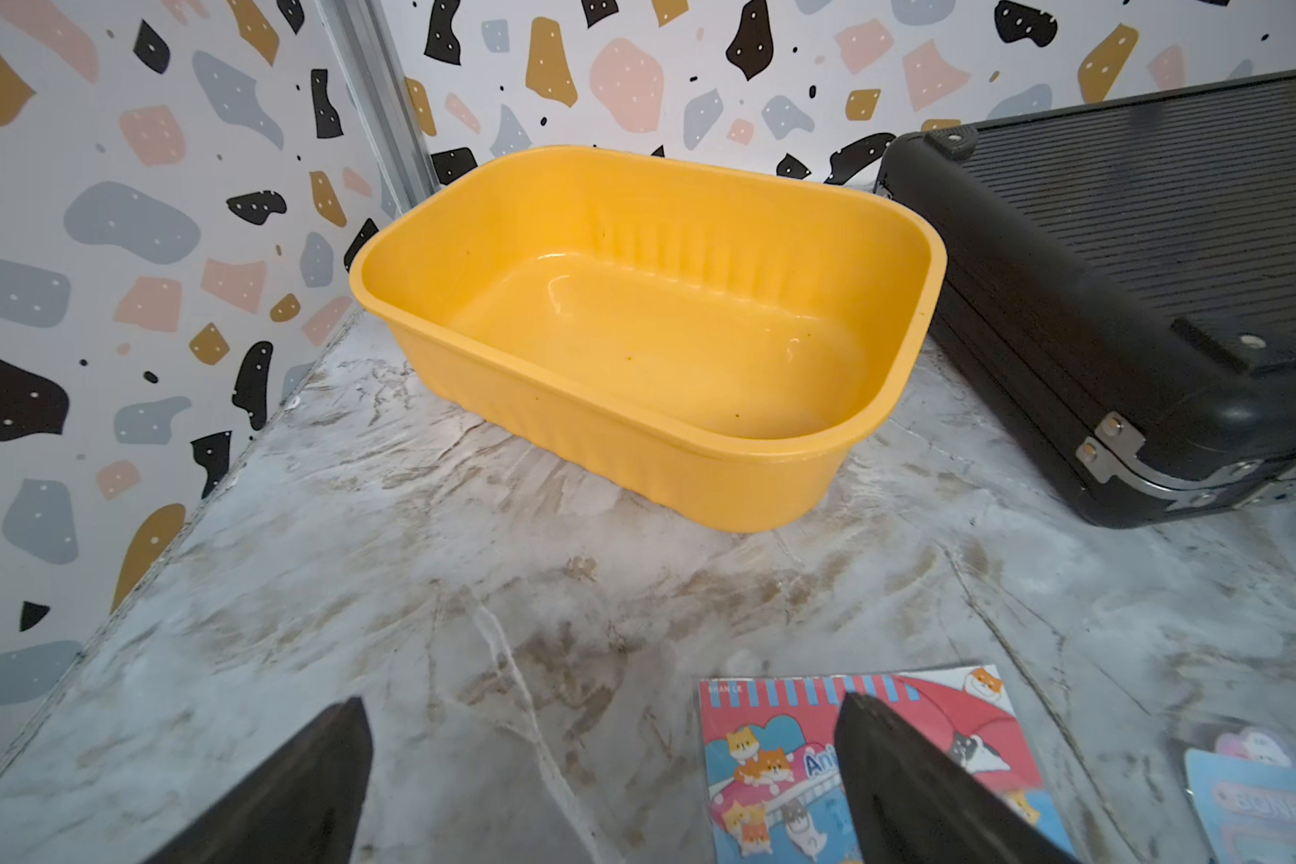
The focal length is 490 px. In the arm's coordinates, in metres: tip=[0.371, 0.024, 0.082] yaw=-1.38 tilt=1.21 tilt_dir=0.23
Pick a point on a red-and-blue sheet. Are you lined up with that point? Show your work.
Red-and-blue sheet: pixel (768, 755)
Spot straight below the gripper: (627, 799)
Error right in the picture ~ 0.044 m
Error up in the picture ~ 0.010 m
Picture right, in the arm's axes = (cos(yaw), sin(yaw)) = (cos(-1.38), sin(-1.38)) = (0.190, -0.982)
Picture up, in the arm's axes = (-sin(yaw), cos(yaw)) = (0.982, 0.190)
Move = error right * picture right + error up * picture up = 0.044 * (0.190, -0.982) + 0.010 * (0.982, 0.190) = (0.018, -0.041) m
Target = tip + move = (0.371, 0.024) + (0.018, -0.041) = (0.389, -0.017) m
Length of the move = sqrt(0.018**2 + (-0.041)**2) = 0.045 m
Lined up (within 0.02 m)? 0.045 >= 0.02, so no
